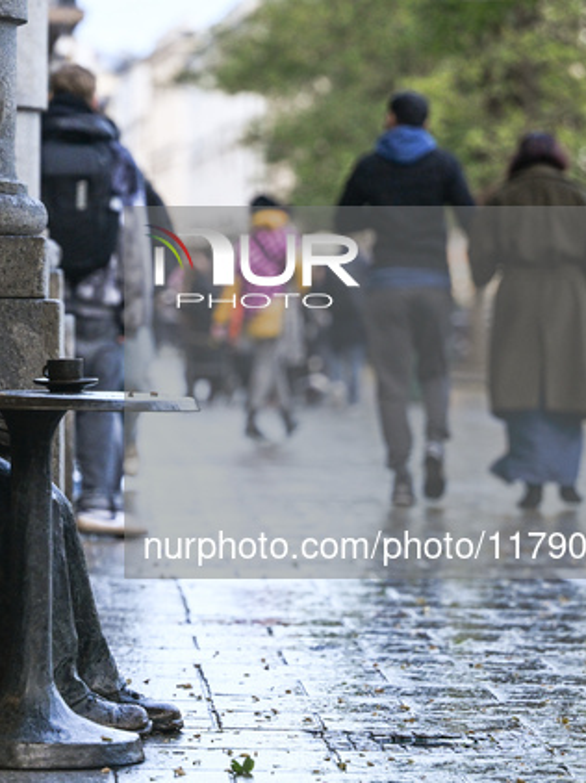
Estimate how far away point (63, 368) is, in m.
9.43
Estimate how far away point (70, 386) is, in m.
9.42
